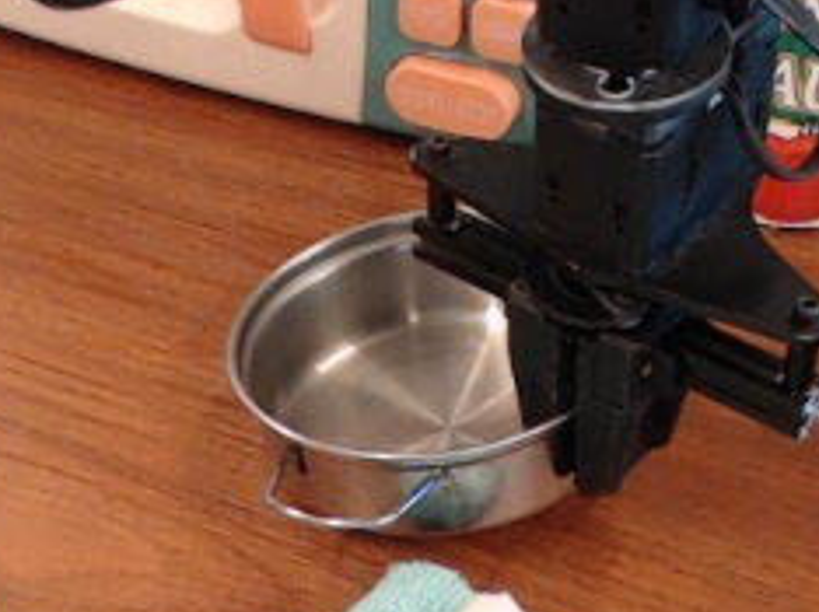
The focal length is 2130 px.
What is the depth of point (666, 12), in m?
0.385
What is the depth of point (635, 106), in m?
0.395
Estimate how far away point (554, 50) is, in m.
0.404
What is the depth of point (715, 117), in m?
0.422
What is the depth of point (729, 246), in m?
0.435
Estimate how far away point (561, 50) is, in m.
0.403
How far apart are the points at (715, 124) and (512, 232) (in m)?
0.061
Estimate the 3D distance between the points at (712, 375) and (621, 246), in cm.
3.5
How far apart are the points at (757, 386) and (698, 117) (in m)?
0.056
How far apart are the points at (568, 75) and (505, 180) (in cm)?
5.4
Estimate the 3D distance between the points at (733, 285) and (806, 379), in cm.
2.5
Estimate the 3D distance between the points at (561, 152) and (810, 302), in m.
0.058
